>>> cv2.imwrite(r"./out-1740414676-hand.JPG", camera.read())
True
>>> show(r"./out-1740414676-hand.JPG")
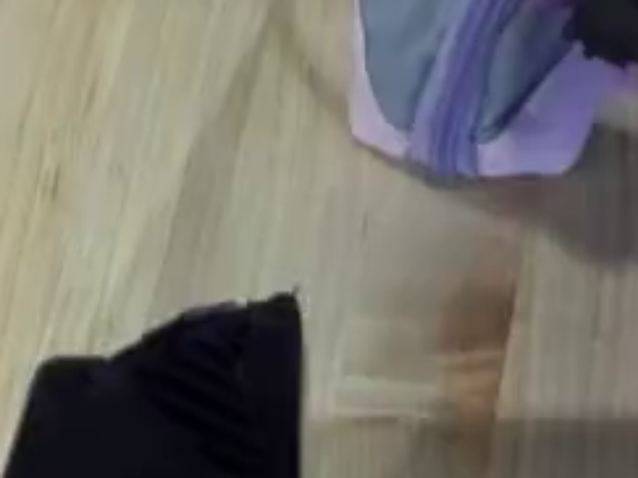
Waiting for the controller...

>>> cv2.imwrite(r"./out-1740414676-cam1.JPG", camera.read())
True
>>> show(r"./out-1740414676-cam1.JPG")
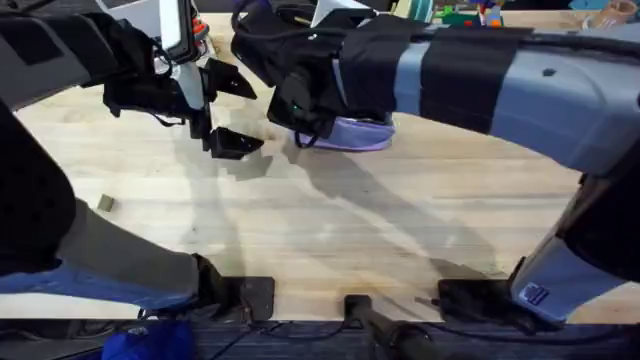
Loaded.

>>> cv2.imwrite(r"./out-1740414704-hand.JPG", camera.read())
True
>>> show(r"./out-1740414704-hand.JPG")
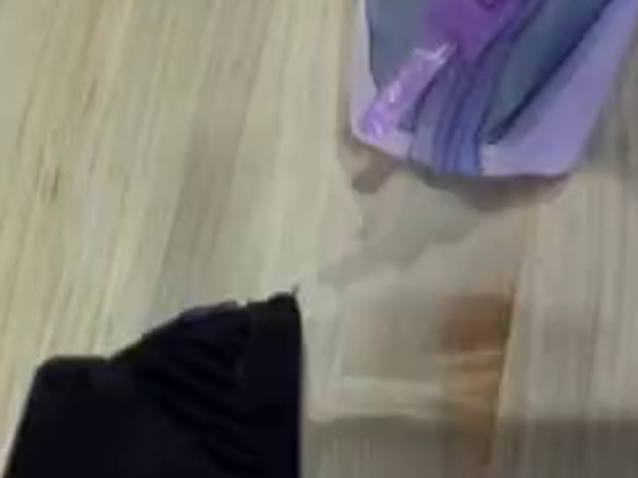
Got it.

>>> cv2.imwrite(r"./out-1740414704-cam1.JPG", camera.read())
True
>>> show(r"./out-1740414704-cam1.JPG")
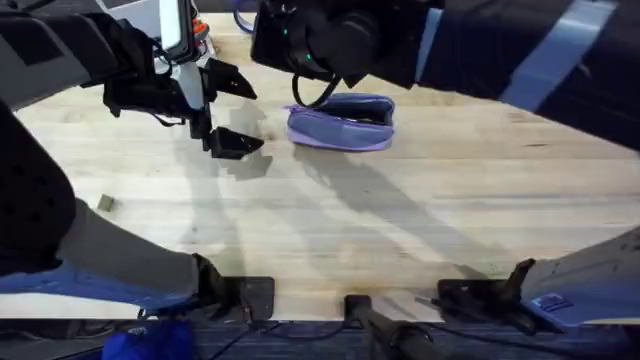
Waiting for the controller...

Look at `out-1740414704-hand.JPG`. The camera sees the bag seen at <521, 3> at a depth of twenty-two centimetres.
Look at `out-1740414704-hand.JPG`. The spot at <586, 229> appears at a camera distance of twenty-eight centimetres.
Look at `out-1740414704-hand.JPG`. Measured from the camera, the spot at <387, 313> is twenty-eight centimetres away.
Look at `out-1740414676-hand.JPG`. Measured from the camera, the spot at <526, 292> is twenty-eight centimetres away.
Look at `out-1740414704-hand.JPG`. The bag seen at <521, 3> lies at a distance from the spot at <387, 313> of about ten centimetres.
